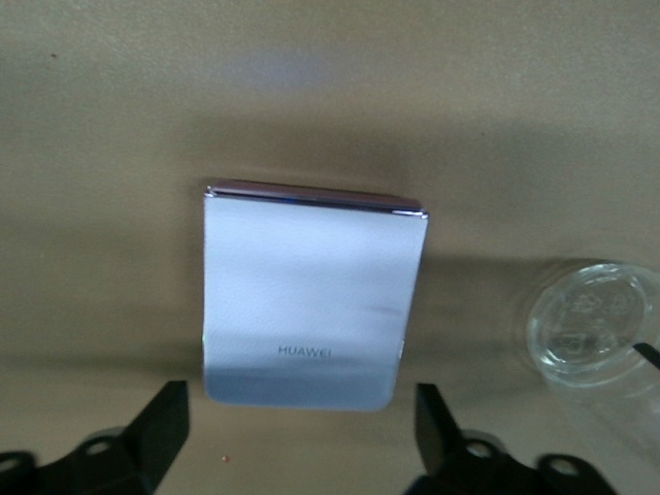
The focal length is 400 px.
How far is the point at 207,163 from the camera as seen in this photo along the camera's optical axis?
0.137 m

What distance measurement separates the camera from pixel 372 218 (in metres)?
0.132

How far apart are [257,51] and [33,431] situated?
0.186 m

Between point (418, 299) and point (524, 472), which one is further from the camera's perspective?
point (418, 299)

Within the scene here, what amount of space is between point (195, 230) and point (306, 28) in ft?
0.257

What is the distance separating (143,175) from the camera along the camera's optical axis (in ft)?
0.449

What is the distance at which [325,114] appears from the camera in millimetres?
134

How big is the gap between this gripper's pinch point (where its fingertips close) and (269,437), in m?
0.042

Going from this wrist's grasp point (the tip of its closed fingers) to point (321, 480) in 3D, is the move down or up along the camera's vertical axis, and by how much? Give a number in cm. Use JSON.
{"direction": "down", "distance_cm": 5.8}

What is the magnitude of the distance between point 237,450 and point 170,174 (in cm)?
13.2

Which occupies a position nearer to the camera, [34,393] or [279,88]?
[279,88]

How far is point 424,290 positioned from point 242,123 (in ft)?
0.310

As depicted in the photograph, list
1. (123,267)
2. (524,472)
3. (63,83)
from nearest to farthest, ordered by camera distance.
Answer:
1. (524,472)
2. (63,83)
3. (123,267)

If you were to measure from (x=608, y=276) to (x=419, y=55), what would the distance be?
12.3 cm

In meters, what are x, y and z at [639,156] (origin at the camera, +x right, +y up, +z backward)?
(0.116, 0.035, -0.149)

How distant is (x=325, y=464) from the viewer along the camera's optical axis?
0.647ft

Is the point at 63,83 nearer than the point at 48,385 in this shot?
Yes

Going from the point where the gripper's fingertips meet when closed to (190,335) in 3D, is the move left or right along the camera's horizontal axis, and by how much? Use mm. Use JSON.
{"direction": "left", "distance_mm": 47}

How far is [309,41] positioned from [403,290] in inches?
3.48

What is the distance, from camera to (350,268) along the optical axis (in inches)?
5.42

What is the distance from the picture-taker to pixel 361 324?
0.146 m

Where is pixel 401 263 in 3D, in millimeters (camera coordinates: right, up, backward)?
(24, -5, -138)

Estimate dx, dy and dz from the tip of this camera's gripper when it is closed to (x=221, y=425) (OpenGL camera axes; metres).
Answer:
(-0.040, -0.021, -0.018)

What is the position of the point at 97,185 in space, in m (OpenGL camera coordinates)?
(-0.081, 0.022, -0.137)

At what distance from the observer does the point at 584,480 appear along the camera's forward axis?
9.2 centimetres

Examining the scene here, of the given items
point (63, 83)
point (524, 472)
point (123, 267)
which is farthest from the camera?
point (123, 267)

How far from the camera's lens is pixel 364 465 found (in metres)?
0.200
